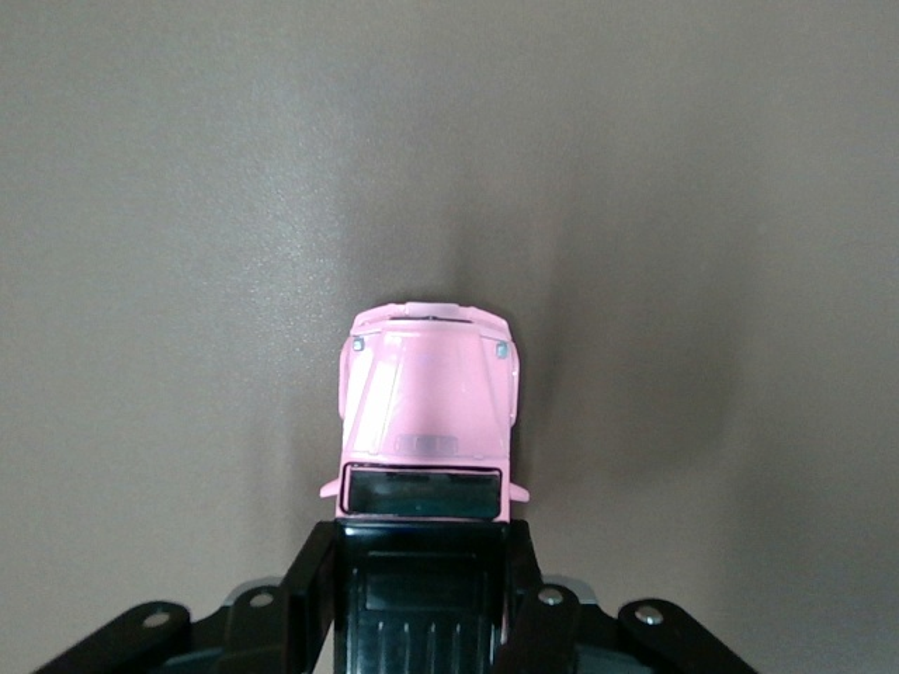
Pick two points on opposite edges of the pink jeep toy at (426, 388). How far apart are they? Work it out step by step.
Real span ≈ 5.7 cm
Edge pixels: (423, 518), (429, 304)
Span in pixels = √((429 - 423)² + (518 - 304)²) = 214 px
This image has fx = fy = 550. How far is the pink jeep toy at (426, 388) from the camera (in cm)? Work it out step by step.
Depth = focal length · real span / span in pixels = 550 · 5.7 / 214 = 14.6 cm
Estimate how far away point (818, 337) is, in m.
0.180
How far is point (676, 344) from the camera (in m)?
0.178
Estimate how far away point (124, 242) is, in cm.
16.5
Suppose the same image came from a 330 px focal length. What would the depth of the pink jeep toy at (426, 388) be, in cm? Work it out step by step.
Depth = focal length · real span / span in pixels = 330 · 5.7 / 214 = 8.8 cm
